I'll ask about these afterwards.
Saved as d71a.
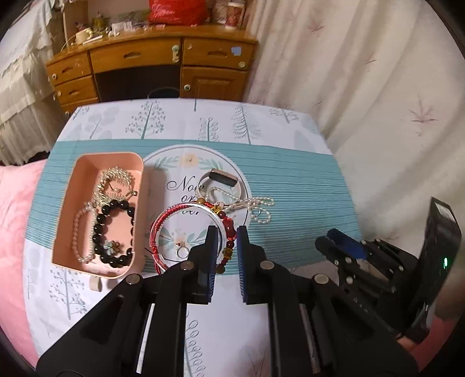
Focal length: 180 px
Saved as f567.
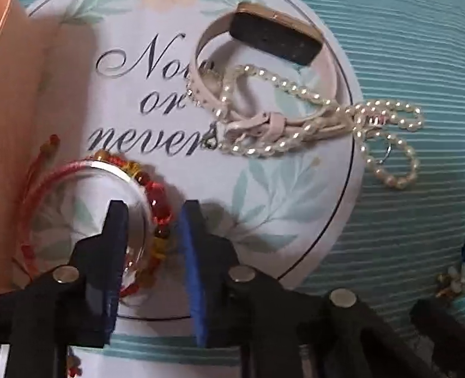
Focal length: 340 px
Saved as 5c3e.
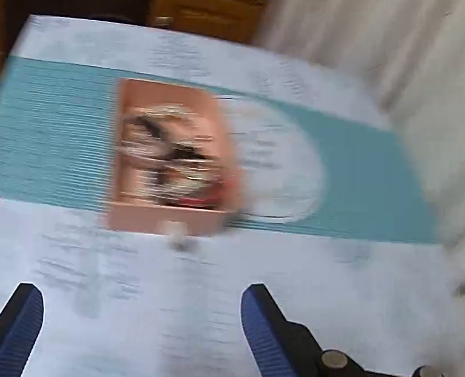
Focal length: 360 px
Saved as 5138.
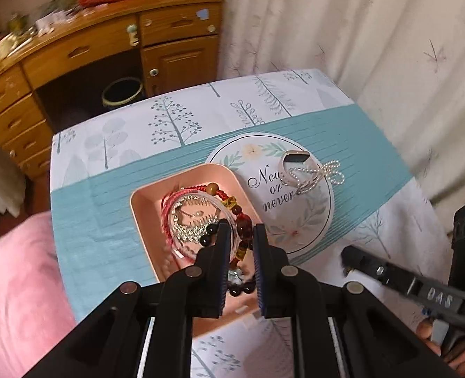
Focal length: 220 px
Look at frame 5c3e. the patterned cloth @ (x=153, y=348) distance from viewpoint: 295 mm.
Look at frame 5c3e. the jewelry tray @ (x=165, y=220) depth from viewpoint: 340 mm.
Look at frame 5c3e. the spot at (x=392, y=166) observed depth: 617 mm.
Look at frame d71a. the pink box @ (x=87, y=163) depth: 230 mm.
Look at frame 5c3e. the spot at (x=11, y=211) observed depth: 305 mm.
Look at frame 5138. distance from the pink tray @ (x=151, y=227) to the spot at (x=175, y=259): 50 mm.
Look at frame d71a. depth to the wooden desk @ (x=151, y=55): 641 mm.
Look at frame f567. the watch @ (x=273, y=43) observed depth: 149 mm.
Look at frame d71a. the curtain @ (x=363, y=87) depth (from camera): 282 mm.
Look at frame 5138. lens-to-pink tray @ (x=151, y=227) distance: 254 mm.
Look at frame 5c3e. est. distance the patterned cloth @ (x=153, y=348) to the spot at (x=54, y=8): 1079 mm.
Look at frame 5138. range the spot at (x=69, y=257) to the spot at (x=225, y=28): 945 mm.
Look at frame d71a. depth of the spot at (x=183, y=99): 390 mm.
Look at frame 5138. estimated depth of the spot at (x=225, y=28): 725 mm.
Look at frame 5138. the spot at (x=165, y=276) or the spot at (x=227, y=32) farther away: The spot at (x=227, y=32).
